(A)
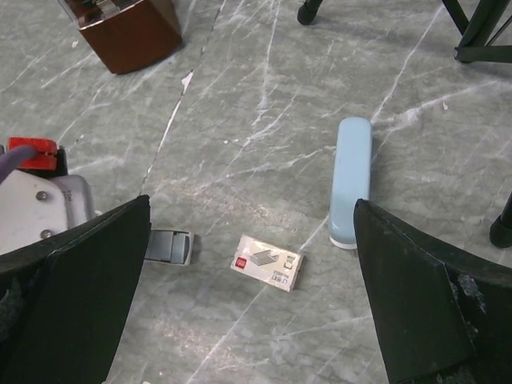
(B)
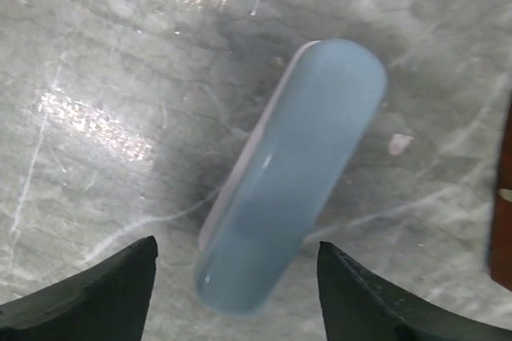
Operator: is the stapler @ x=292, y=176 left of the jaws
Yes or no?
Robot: No
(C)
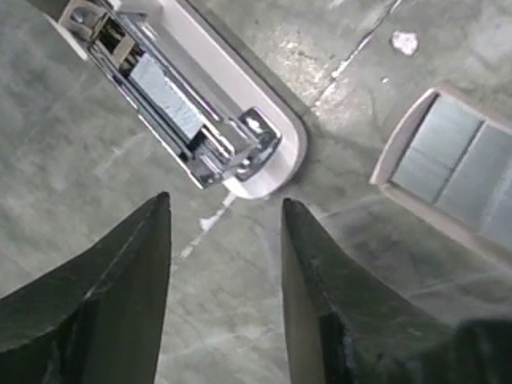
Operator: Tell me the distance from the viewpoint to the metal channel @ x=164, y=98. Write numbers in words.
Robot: Seventeen centimetres
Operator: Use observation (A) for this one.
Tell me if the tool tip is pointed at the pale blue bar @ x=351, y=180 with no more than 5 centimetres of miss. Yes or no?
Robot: No
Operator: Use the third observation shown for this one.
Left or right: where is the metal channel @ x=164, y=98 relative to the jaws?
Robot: Left
